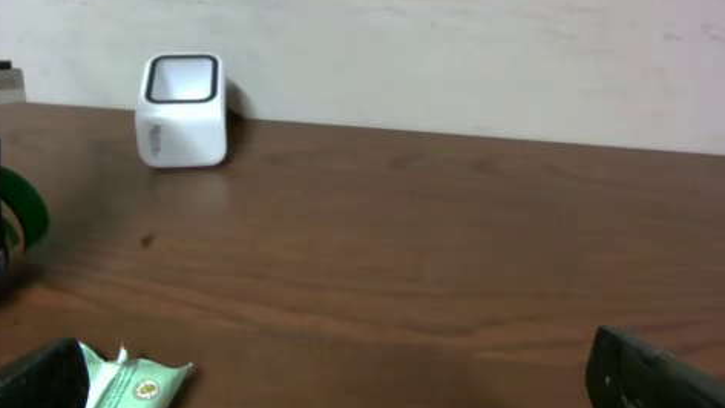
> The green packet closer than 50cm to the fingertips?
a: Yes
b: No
a: Yes
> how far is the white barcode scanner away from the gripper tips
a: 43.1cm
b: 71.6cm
a: 43.1cm
